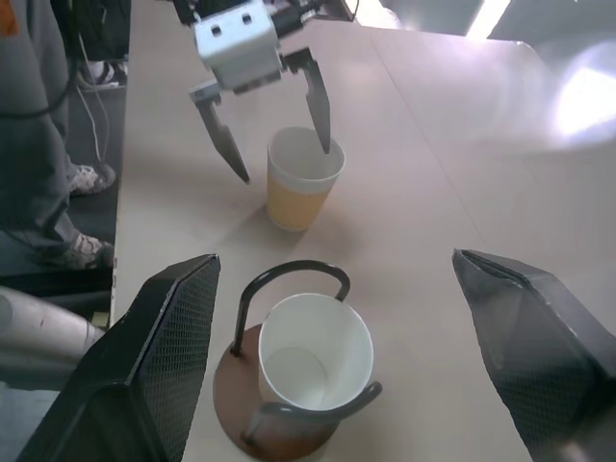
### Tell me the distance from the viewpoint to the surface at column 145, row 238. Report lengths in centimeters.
36.0 cm.

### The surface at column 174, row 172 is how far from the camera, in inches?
16.1 in.

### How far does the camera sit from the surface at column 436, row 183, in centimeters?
48.7 cm.

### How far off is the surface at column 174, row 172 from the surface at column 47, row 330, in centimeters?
24.5 cm.

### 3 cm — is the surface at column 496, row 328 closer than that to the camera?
Nope.

